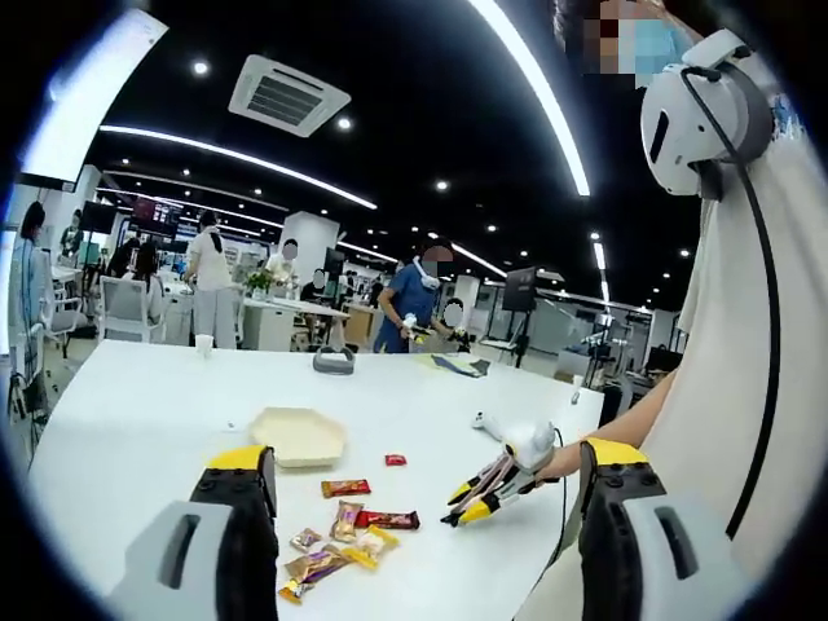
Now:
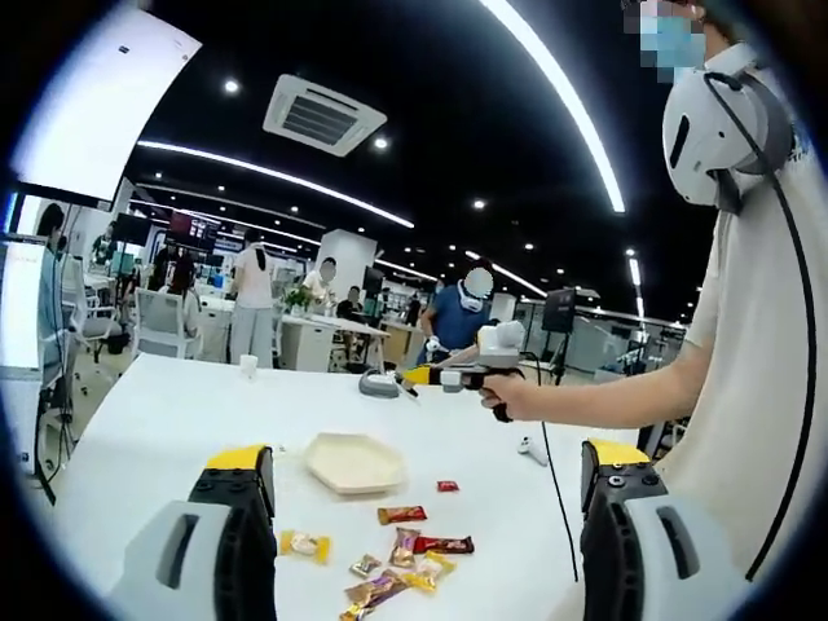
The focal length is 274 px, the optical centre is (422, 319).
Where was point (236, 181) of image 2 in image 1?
[200, 165]
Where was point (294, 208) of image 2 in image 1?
[257, 191]
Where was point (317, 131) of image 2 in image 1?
[282, 112]
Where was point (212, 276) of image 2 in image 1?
[176, 263]
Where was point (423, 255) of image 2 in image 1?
[386, 237]
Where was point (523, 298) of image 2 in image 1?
[486, 280]
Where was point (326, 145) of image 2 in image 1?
[290, 126]
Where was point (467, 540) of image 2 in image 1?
[412, 514]
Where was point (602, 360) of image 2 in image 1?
[566, 342]
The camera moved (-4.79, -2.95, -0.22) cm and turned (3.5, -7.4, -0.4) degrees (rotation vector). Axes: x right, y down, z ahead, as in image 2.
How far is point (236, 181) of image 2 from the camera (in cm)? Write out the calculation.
Match in image 1: (200, 165)
Lens distortion: too large to triangulate
Depth: about 367.6 cm
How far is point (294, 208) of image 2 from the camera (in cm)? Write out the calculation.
Match in image 1: (257, 191)
Lens distortion: too large to triangulate
Depth: about 495.3 cm
